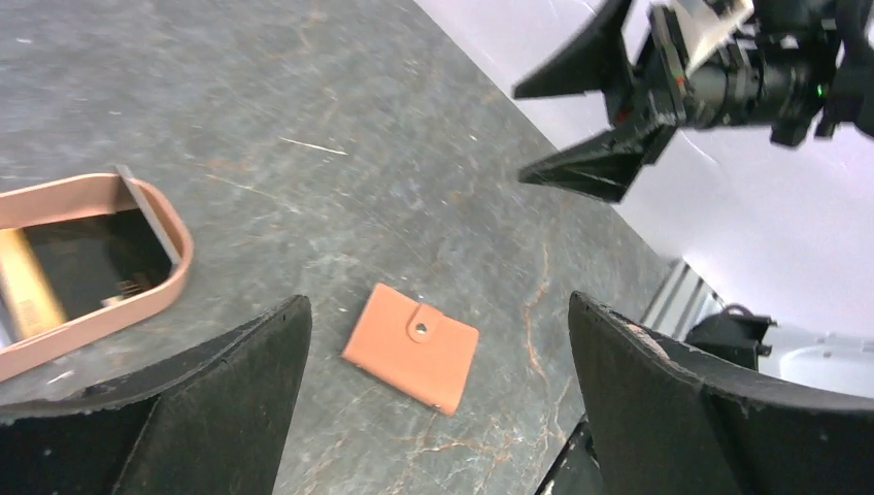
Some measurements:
Q1. Need depth of the brown wallet at [410, 345] from the camera. Measure in cm. Use a full sentence.
A1. The brown wallet at [410, 345] appears at a camera distance of 37.7 centimeters.

Q2. Operator question: is the brown wallet at [410, 345] to the gripper's left in this view?
A2. yes

